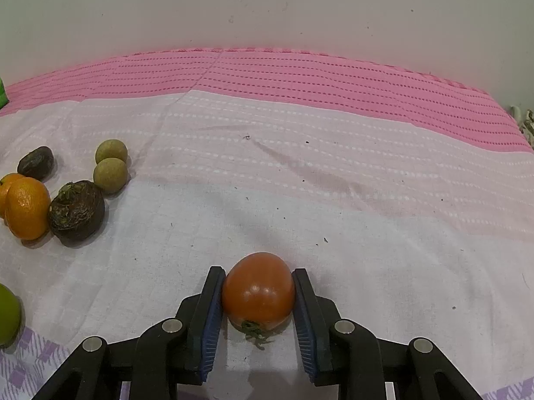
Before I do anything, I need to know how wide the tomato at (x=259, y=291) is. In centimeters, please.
2.8 centimeters
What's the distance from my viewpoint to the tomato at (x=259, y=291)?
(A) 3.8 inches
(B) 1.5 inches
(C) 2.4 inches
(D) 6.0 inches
A
